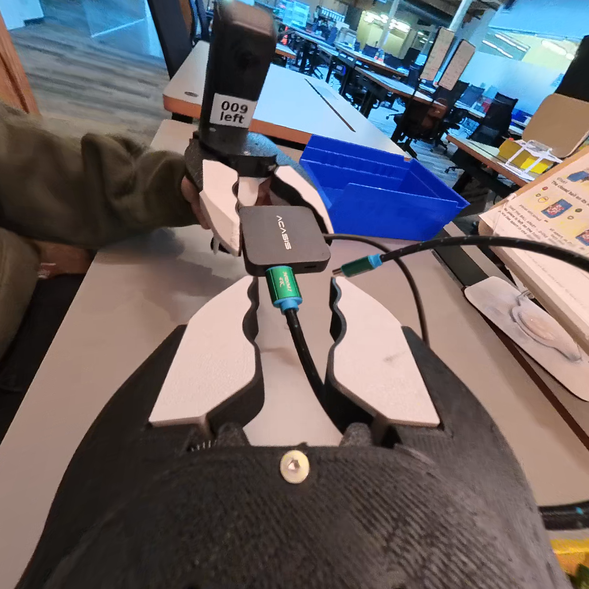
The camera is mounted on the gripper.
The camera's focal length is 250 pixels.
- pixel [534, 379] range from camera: 14.2 in
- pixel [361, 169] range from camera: 23.4 in
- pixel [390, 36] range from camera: 194.9 in
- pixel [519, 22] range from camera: 182.5 in
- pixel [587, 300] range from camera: 11.7 in
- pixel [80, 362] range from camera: 8.6 in
